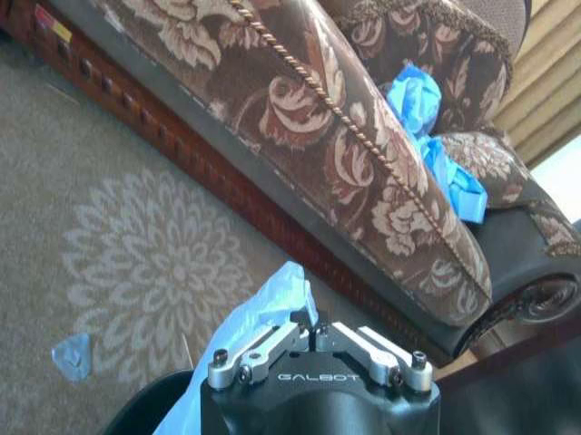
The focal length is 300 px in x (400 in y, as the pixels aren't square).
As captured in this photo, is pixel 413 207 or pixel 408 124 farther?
pixel 408 124

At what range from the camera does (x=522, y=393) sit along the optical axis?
1.709ft

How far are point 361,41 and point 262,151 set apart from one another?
0.713 m

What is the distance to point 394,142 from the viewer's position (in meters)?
0.696

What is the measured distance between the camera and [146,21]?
1.540 ft

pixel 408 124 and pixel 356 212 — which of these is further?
pixel 408 124

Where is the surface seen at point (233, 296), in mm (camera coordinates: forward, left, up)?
(780, 161, -152)

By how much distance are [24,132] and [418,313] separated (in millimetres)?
1203

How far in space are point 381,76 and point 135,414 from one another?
112.9cm

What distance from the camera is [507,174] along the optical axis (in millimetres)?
1107

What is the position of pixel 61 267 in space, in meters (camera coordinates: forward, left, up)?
(0.521, 0.416, -0.064)

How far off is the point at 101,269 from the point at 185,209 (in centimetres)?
24.7

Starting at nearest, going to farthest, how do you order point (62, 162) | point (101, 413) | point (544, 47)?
1. point (101, 413)
2. point (62, 162)
3. point (544, 47)

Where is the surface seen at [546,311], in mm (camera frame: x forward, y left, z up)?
(1142, -979, -267)

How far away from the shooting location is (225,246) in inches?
32.88

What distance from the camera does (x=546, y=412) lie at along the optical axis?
1.619 ft

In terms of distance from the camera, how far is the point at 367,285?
3.329 feet

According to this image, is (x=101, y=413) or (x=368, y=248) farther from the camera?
(x=368, y=248)

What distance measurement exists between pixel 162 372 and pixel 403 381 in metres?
0.563

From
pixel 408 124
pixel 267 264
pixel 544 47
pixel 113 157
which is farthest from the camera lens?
pixel 544 47

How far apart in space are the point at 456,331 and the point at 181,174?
1136 mm

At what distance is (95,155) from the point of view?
25.94 inches

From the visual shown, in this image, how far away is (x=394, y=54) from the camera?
3.690 feet
